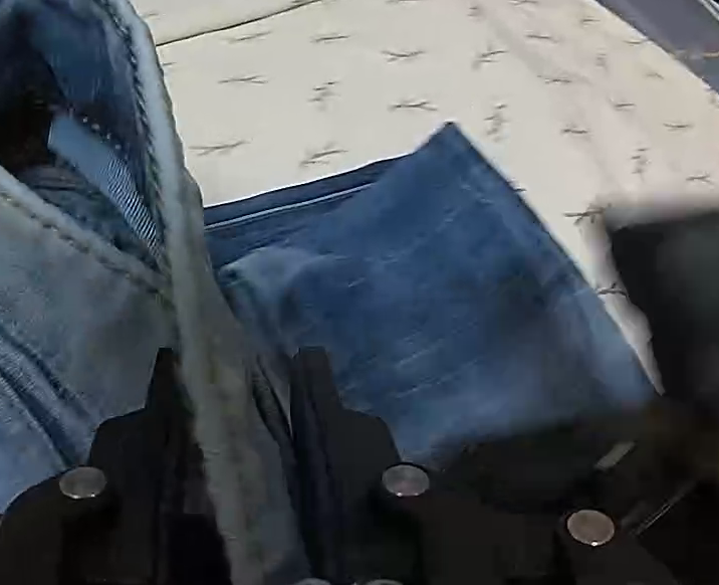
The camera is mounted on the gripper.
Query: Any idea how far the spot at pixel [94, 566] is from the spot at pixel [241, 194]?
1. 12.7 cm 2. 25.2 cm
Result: 2.
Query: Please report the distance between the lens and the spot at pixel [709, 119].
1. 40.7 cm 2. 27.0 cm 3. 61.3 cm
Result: 1.
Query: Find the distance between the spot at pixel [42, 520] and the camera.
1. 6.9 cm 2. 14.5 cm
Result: 1.
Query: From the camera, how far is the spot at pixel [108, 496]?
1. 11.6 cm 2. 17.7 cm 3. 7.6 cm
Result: 3.
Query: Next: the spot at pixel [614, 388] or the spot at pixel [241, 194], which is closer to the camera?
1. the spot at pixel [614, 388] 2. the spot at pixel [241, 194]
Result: 1.
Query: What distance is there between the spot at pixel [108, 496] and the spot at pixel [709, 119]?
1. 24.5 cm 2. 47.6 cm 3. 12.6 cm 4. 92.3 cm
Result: 2.
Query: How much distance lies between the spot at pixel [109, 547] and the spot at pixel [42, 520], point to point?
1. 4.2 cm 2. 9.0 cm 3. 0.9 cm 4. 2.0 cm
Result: 3.
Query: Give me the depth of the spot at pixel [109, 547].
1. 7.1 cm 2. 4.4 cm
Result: 1.
